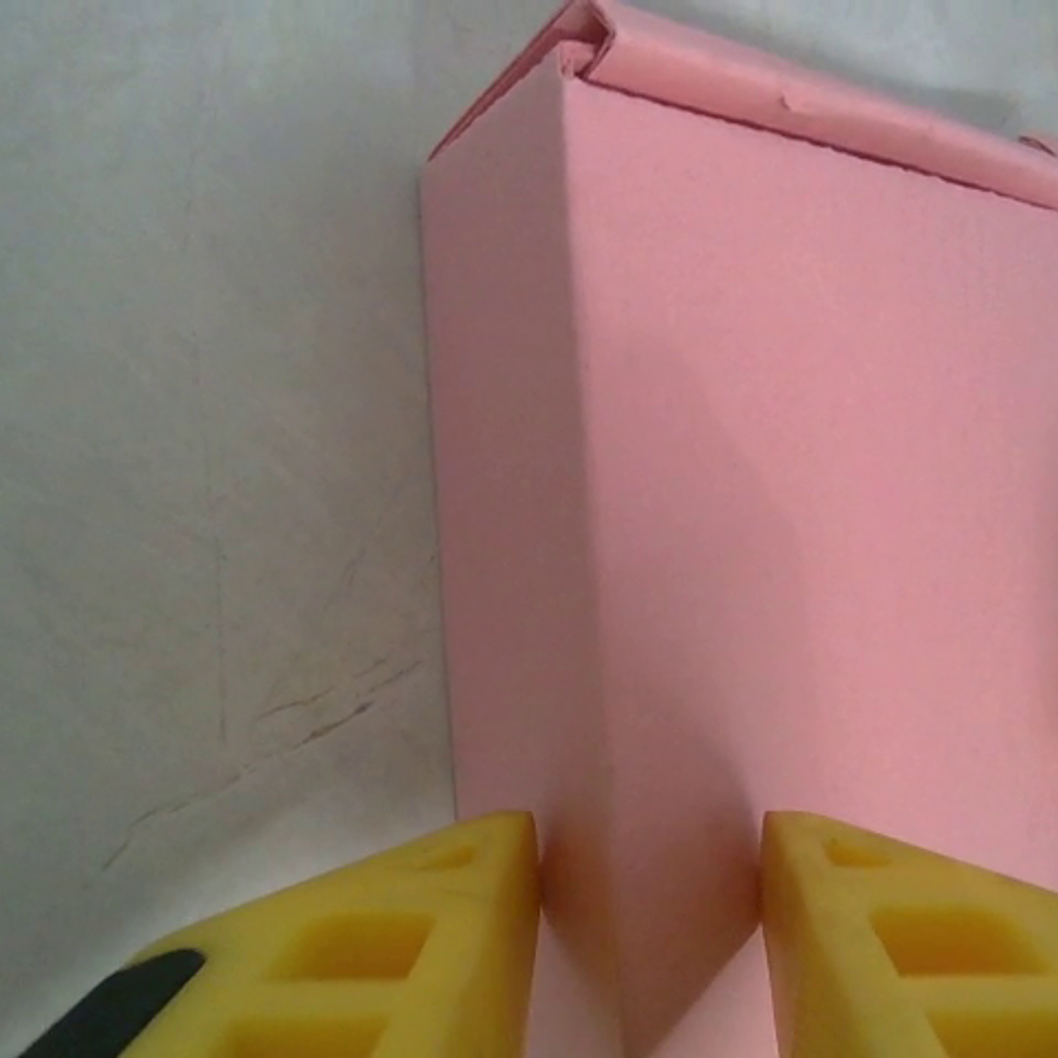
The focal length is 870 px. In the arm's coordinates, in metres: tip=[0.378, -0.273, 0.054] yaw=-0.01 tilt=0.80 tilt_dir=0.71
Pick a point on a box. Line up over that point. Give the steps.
Box: at (832, 486)
Spot straight below the gripper: (647, 859)
Error right in the image ≈ 0.021 m
Error up in the image ≈ 0.040 m
Image right, in the arm's axes = (cos(yaw), sin(yaw)) = (cos(-0.01), sin(-0.01)) = (1.000, -0.010)
Image up, in the arm's axes = (-sin(yaw), cos(yaw)) = (0.010, 1.000)
Move = error right · image right + error up · image up = 0.021 · (1.000, -0.010) + 0.040 · (0.010, 1.000) = (0.021, 0.040) m
Target = tip + move = (0.378, -0.273) + (0.021, 0.040) = (0.399, -0.233) m
Distance to move = √(0.021² + 0.040²) = 0.045 m
Lined up already (within 0.02 m)? 0.045 ≥ 0.02, so no
